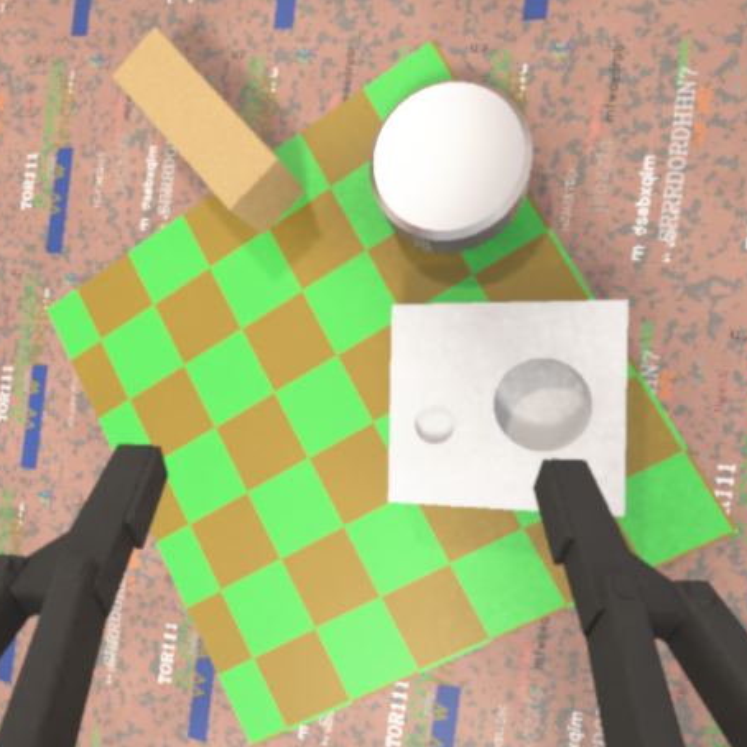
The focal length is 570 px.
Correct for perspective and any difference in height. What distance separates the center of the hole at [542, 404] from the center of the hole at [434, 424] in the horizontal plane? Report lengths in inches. 2
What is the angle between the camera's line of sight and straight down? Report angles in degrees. 12
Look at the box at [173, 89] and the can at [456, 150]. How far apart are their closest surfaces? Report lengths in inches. 2
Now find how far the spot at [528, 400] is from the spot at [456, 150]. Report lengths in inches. 5
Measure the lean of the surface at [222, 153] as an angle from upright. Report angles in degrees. 90
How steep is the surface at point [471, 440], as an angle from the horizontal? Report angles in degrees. 0
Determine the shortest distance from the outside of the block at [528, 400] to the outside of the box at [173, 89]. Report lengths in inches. 4
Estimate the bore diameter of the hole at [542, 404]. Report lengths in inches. 2
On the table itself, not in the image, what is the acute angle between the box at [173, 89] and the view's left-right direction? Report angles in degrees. 48
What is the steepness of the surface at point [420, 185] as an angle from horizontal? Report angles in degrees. 0
